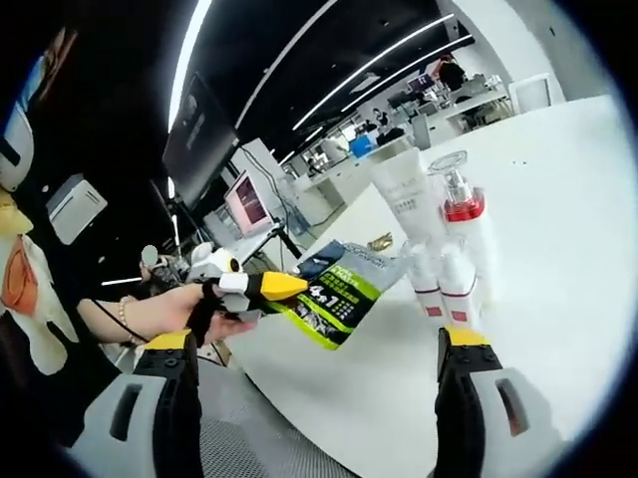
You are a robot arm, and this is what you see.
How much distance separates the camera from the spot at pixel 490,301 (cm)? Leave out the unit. 16.8
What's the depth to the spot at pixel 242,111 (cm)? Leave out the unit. 317.9
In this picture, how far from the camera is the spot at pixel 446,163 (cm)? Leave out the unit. 14.6
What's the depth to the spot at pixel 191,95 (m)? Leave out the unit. 0.540
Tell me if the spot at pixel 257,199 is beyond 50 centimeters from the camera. Yes
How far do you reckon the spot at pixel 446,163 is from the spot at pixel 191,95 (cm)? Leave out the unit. 83.9
